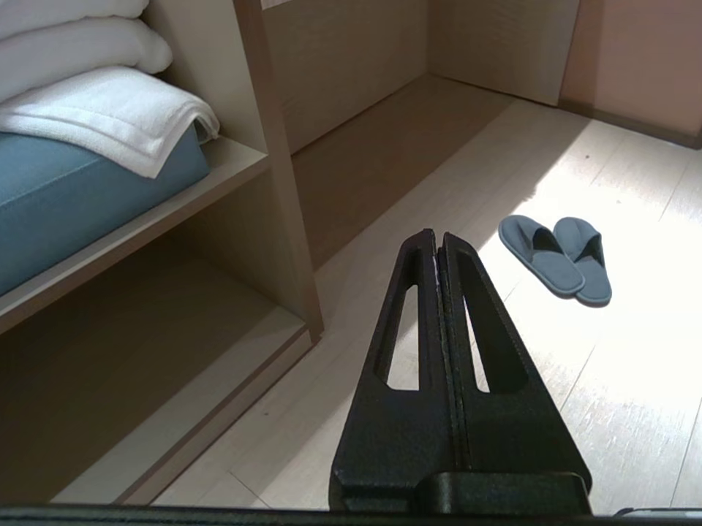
lens-to-point <329, 44> distance (centimetres) ... 136.1
depth of point <629, 416> (centimetres) ... 77.4
depth reading for point <561, 280> (centimetres) ... 99.6
distance from camera to point <128, 369> (centimetres) ... 85.5
